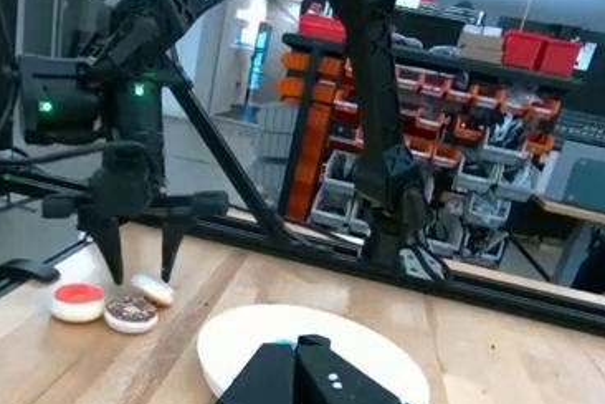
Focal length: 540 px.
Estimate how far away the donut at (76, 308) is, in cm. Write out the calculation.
Real span ≈ 4.4 cm
Edge pixels: (52, 303), (103, 303)
Span in pixels = 103 - 52 = 51 px
Distance = focal length · real span / span in pixels = 540 · 4.4 / 51 = 46.6 cm
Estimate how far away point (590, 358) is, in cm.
60.6
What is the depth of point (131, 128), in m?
0.488
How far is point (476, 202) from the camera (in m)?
2.105
